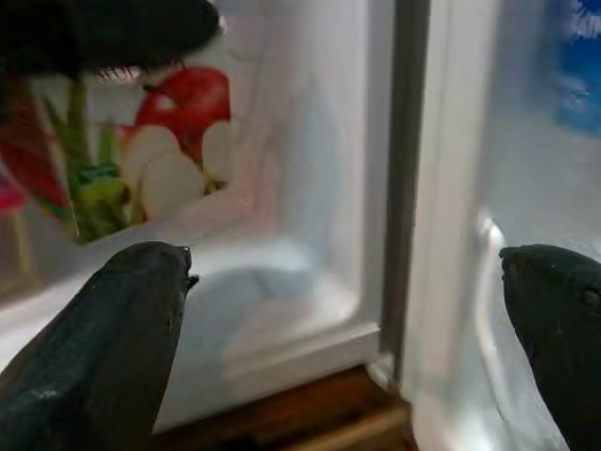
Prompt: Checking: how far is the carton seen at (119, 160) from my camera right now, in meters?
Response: 0.208 m

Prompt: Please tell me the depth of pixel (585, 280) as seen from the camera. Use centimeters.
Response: 7.1 cm

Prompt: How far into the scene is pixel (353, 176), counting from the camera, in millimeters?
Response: 274 mm

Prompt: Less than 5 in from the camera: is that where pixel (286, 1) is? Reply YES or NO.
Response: NO

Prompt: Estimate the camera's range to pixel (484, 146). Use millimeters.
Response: 141 mm

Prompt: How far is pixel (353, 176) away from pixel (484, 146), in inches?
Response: 5.3 in

